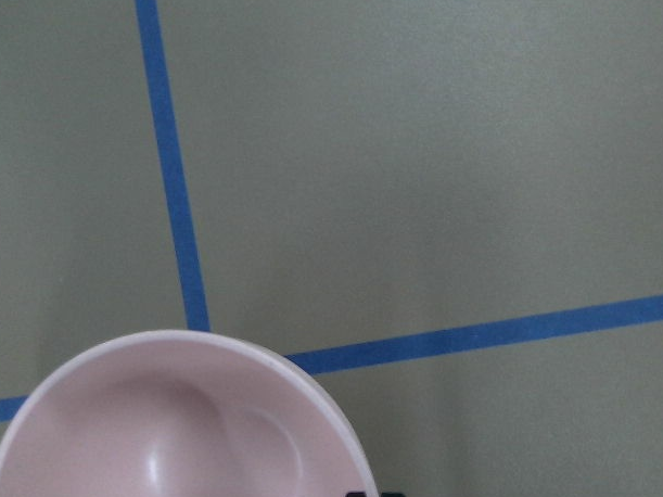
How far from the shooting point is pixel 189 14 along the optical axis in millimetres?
226

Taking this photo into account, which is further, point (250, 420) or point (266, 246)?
point (266, 246)

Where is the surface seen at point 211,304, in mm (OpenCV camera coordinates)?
(-53, 24, 218)

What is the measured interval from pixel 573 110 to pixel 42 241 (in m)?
0.24

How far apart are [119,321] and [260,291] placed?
0.213ft

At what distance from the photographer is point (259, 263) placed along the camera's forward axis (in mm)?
217

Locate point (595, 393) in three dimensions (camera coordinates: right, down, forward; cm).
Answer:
(10.6, 5.8, 20.2)

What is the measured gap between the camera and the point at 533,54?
0.692 ft

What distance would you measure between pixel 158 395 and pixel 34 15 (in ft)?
0.61

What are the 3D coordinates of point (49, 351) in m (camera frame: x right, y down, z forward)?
(-0.127, 0.046, 0.224)

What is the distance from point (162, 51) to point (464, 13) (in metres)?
0.14

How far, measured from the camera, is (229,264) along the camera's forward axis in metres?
0.22

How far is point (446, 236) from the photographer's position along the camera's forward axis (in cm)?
21.0

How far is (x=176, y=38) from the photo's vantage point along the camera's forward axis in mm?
226

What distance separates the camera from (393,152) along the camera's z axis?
0.21 metres

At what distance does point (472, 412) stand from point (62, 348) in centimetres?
18.1

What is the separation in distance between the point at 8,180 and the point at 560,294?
0.818 ft

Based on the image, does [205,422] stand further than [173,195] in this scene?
No

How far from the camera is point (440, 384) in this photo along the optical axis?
20.7 cm

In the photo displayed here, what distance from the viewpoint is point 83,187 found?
22.7 centimetres

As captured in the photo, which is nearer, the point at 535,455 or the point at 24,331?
the point at 535,455
